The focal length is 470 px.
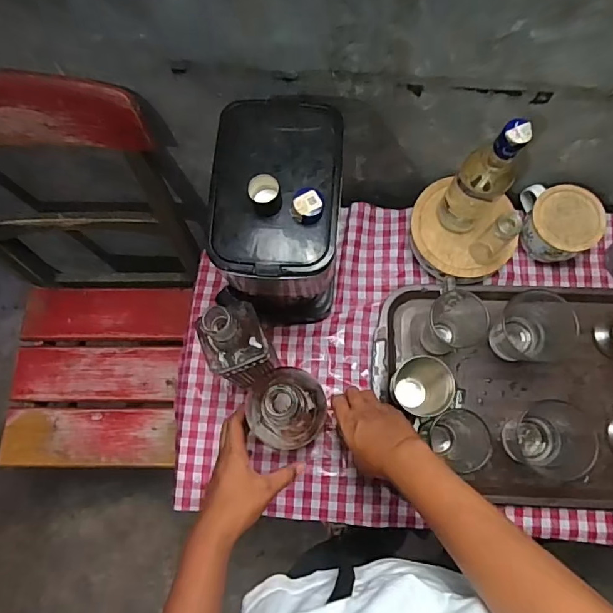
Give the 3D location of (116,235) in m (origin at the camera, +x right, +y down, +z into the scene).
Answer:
(-0.428, -0.158, 1.059)

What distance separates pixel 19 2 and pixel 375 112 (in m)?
0.400

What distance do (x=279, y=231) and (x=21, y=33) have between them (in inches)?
14.52

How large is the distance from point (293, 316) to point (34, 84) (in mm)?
443

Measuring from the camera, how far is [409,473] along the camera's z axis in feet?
1.516

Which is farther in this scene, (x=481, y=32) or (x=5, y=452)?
(x=5, y=452)

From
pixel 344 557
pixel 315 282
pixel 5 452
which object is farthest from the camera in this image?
pixel 5 452

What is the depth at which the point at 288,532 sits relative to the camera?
1.240 meters

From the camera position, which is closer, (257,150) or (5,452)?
(257,150)

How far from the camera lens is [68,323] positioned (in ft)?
3.196

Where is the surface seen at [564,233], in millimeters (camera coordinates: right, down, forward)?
(358, -101, 650)

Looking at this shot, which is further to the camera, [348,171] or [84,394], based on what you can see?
[84,394]

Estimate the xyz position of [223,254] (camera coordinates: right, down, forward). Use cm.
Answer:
(-8.2, -5.2, 46.9)

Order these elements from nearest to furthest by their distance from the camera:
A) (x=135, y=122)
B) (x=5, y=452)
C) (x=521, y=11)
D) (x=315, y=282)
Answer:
(x=521, y=11)
(x=135, y=122)
(x=315, y=282)
(x=5, y=452)

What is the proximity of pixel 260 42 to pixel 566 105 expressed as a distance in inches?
14.18

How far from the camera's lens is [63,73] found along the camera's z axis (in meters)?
0.577

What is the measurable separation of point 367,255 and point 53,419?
27.50 inches

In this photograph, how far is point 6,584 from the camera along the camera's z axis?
47.73 inches

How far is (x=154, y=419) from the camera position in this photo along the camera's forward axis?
93.9 centimetres

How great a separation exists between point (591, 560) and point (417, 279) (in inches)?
43.52

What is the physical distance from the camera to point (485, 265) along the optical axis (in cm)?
66.9

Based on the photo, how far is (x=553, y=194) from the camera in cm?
66.7

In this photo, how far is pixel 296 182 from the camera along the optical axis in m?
0.484
